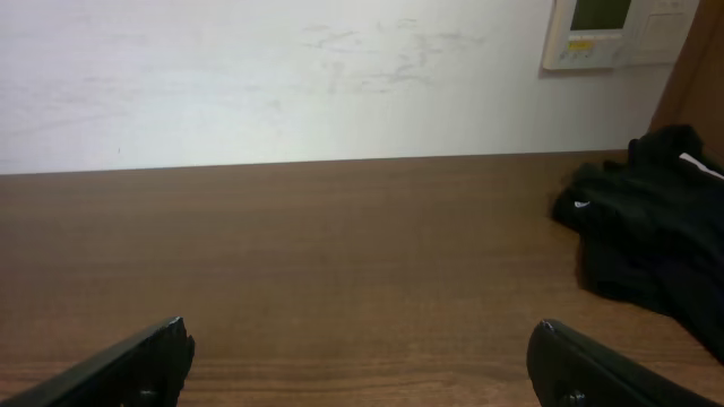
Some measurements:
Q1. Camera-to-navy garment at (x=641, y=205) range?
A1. I'd say 406 mm.

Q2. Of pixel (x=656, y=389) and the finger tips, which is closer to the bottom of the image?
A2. Pixel (x=656, y=389) is closer to the bottom edge than the finger tips.

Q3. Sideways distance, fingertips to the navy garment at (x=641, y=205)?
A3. Best guess: 314 mm to the right.

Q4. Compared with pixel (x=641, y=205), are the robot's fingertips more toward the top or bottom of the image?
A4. The robot's fingertips are closer to the bottom edge than pixel (x=641, y=205).

